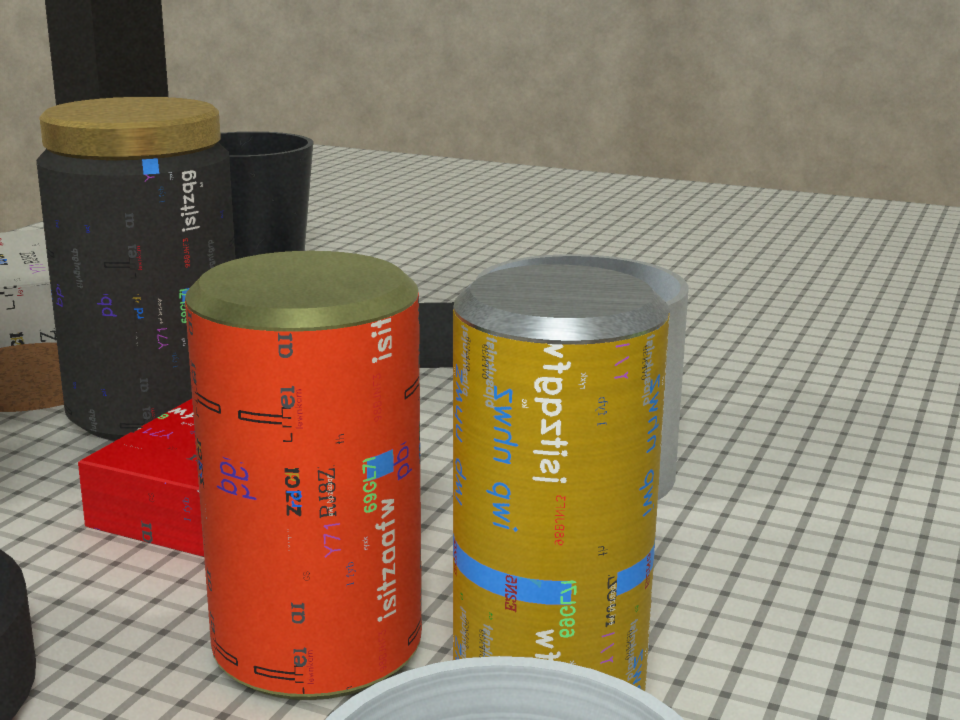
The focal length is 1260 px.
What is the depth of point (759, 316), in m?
0.722
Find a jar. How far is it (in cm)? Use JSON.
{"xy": [130, 248], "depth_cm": 51.3}
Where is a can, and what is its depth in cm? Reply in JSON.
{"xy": [557, 465], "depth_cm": 29.7}
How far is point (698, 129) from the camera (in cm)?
299.1
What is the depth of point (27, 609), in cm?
37.4
